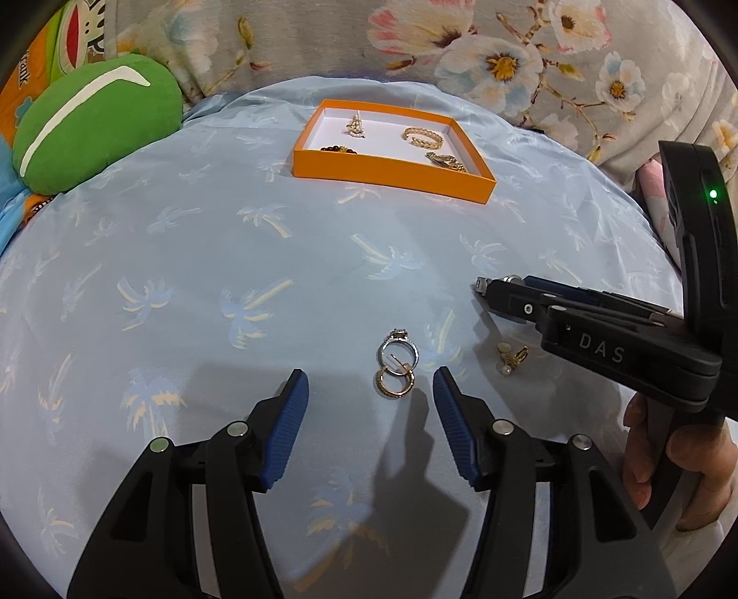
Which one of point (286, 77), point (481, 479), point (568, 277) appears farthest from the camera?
point (286, 77)

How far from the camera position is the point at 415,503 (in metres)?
0.095

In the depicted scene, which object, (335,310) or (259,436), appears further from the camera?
(335,310)

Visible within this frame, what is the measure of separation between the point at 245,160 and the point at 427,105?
0.303 m

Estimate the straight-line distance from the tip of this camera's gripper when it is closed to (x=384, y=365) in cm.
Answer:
1.1

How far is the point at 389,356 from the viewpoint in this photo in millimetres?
142

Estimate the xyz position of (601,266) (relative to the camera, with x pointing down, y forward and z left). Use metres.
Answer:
(-0.038, 0.245, -0.268)

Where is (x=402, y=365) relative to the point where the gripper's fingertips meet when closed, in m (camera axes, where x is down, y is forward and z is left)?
(-0.002, 0.006, -0.017)

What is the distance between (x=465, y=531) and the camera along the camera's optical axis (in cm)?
8.7

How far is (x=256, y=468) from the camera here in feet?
0.205

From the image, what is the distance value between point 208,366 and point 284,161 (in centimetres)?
23.5

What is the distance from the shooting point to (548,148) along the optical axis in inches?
16.97

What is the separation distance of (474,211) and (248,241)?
0.208 m

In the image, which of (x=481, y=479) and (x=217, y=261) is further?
(x=217, y=261)

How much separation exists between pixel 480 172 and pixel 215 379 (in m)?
0.320

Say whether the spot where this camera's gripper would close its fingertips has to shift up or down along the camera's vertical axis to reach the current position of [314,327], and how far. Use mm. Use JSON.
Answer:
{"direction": "up", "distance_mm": 20}

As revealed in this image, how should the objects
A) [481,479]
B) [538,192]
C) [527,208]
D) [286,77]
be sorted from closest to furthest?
[481,479]
[527,208]
[538,192]
[286,77]

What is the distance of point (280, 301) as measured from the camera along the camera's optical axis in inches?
6.07

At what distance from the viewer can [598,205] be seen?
1.136ft

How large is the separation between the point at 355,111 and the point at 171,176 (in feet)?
0.918

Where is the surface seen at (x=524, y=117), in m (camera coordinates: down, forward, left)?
(-0.400, 0.460, -0.342)

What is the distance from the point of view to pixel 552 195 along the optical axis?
0.343 meters

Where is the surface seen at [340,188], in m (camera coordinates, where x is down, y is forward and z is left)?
(-0.102, 0.247, 0.026)

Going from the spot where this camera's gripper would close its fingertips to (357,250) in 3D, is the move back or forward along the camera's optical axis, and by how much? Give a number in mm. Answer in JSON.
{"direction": "forward", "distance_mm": 61}

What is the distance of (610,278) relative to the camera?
0.764 ft

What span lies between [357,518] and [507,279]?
6.53 inches

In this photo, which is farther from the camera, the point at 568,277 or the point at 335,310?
the point at 568,277
